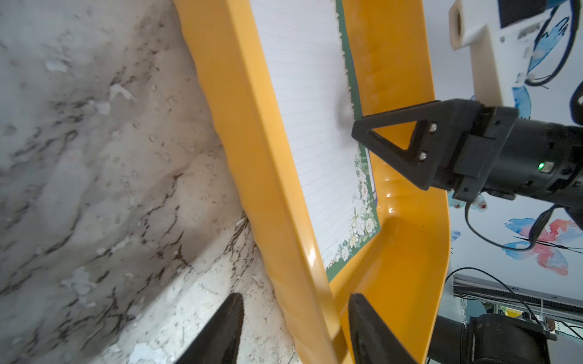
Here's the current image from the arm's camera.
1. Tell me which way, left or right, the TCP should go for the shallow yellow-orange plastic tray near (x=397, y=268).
right
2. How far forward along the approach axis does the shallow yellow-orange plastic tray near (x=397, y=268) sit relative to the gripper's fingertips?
110 millimetres
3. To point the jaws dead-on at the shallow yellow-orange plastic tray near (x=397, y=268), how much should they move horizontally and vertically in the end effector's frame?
right by 122 millimetres and down by 101 millimetres
